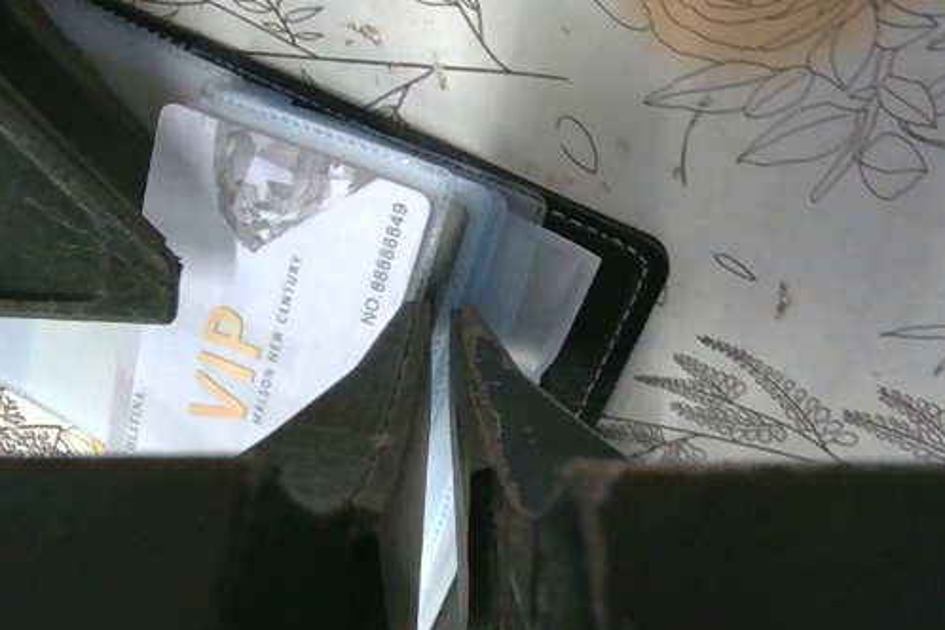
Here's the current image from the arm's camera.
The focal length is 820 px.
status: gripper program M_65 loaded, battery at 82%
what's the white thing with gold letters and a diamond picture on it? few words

a VIP card

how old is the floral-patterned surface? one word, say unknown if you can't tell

Unknown

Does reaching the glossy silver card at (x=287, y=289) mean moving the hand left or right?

From what I can see, left.

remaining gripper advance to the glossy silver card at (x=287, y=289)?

About 1.0 centimetres, forward only.

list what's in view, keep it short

white card, clear plastic sleeves, black stitched cover, floral-patterned surface, dark gripper jaws

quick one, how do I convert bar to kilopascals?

Multiply the value in bar by 100 to get kilopascals.

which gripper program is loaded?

The loaded gripper program is M_65.

